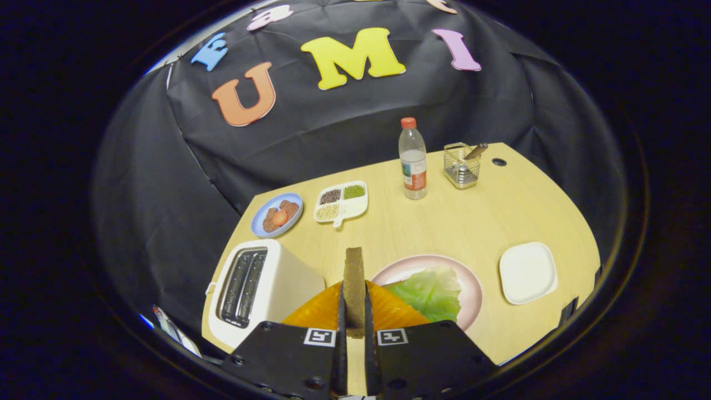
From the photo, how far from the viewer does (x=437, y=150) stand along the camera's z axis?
0.771 m

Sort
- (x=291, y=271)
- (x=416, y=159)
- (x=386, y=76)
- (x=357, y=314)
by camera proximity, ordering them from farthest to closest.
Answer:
(x=386, y=76) > (x=416, y=159) > (x=291, y=271) > (x=357, y=314)

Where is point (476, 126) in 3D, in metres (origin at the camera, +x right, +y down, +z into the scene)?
(0.577, -0.440, 0.671)

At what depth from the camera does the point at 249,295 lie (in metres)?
0.165

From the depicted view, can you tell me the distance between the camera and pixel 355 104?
619 millimetres

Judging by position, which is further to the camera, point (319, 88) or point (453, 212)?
point (319, 88)

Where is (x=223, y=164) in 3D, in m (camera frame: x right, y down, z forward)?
(-0.693, -0.229, 0.679)

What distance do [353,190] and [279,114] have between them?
50.1cm

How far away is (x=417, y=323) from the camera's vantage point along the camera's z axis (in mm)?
73

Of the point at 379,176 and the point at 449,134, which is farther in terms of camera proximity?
the point at 449,134

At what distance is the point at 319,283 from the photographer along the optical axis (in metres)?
0.293

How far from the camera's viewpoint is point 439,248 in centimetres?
34.1

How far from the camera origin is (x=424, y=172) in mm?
412

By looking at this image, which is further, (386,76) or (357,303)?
(386,76)

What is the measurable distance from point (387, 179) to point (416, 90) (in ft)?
1.535

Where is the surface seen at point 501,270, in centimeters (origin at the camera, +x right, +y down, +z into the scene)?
(26.8, 14.5, 23.6)

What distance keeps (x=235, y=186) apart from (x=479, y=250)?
1046 millimetres

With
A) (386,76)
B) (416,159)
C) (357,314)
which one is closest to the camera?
(357,314)

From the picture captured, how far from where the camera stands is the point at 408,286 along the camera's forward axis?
257 mm

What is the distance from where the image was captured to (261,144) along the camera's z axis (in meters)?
0.672

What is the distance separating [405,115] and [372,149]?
23.1 centimetres

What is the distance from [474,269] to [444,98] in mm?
761

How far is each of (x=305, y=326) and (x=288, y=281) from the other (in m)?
0.162
